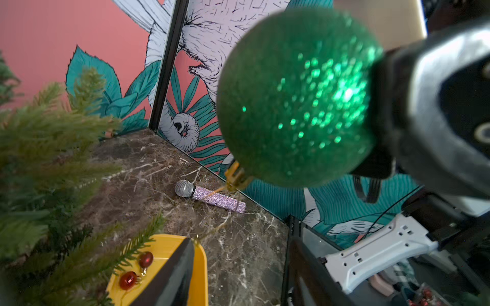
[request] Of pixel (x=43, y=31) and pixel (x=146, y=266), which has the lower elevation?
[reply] pixel (x=146, y=266)
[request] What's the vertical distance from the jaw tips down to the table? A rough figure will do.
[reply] 0.35 metres
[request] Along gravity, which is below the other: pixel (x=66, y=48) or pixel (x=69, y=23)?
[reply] pixel (x=66, y=48)
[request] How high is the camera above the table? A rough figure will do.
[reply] 0.44 metres
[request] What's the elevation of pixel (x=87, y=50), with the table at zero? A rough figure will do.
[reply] 0.26 metres
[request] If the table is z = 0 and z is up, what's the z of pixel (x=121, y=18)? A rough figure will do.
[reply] 0.36 metres
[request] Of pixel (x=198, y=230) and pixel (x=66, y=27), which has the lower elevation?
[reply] pixel (x=198, y=230)
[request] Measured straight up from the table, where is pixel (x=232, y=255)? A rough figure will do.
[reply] 0.00 metres
